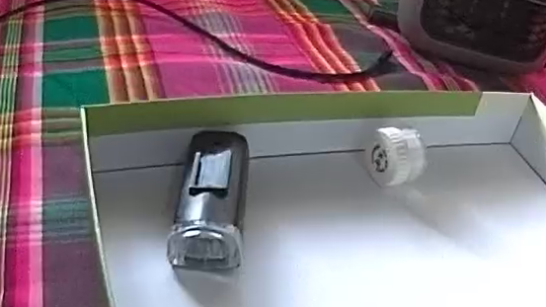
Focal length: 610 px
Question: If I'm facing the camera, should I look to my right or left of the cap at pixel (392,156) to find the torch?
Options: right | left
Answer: right

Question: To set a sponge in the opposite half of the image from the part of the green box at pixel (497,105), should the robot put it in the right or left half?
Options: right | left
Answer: left

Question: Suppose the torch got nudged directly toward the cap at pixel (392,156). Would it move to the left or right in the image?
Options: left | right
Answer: right

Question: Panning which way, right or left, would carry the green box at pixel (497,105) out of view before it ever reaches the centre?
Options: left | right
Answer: left

